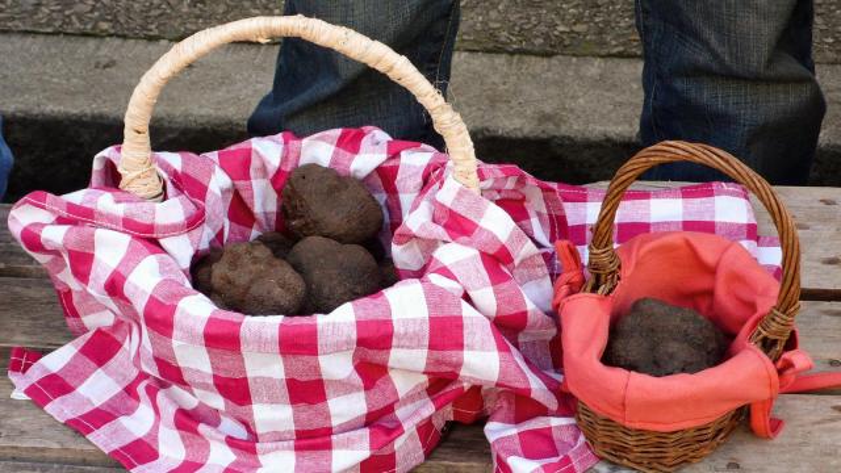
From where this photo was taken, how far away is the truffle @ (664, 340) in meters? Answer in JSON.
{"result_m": 1.30}

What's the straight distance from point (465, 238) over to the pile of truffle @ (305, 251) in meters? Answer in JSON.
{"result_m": 0.15}

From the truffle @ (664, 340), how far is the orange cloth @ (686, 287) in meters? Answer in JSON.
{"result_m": 0.11}

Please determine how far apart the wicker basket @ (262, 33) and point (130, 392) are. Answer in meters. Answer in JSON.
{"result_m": 0.33}

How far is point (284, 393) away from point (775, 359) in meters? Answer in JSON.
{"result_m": 0.39}

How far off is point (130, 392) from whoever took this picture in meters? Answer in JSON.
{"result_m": 1.41}

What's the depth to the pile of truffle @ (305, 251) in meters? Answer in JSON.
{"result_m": 1.41}

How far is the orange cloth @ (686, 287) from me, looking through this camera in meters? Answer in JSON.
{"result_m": 1.39}

